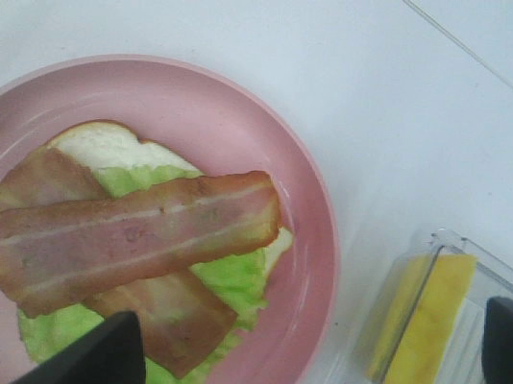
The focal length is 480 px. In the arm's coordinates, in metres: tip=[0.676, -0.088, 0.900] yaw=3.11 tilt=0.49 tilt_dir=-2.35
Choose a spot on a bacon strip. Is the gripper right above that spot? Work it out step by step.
Bacon strip: at (67, 252)
Going straight down, the gripper lands at: (210, 268)
Gap right in the picture ≈ -0.065 m
Gap up in the picture ≈ 0.011 m
Picture right, in the arm's axes = (cos(yaw), sin(yaw)) = (cos(3.11), sin(3.11)) = (-1.000, 0.032)
Picture up, in the arm's axes = (-sin(yaw), cos(yaw)) = (-0.032, -1.000)
Move = gap right · picture right + gap up · picture up = -0.065 · (-1.000, 0.032) + 0.011 · (-0.032, -1.000) = (0.065, -0.013) m
New position = tip + move = (0.676, -0.088) + (0.065, -0.013) = (0.741, -0.101) m
Length of the move = √(0.065² + (-0.013)²) = 0.066 m
Lined up (within 0.02 m)? 0.066 ≥ 0.02, so no
